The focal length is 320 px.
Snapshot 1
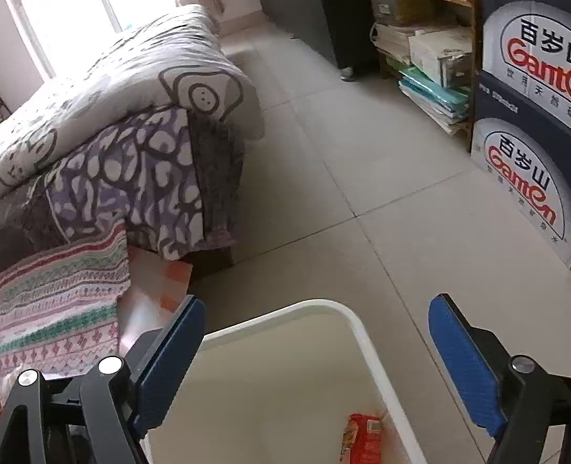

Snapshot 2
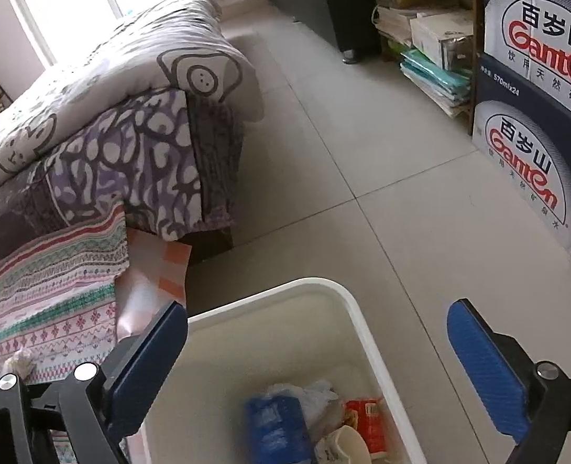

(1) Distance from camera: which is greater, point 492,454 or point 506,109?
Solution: point 506,109
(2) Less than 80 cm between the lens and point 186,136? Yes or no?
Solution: yes
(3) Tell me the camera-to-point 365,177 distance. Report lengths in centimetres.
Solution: about 68.4 cm
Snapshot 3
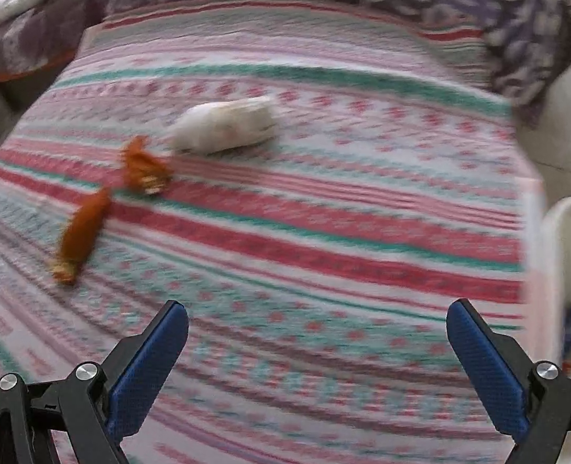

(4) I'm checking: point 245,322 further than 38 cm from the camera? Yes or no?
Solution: no
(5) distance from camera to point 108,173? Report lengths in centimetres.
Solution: about 24.5 cm
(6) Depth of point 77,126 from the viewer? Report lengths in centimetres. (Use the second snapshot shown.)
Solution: about 44.9 cm
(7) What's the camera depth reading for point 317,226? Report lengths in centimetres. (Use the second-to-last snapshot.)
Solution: about 64.5 cm
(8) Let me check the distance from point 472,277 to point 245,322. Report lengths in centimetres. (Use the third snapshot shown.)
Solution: about 13.0 cm
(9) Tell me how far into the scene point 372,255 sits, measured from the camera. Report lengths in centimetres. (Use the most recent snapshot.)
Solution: about 17.8 cm
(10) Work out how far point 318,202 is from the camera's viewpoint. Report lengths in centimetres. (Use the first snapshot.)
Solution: about 71.9 cm
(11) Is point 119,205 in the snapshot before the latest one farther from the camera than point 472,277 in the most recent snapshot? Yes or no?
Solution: yes
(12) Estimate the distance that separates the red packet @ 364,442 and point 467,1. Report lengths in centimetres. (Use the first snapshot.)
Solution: about 76.0 cm
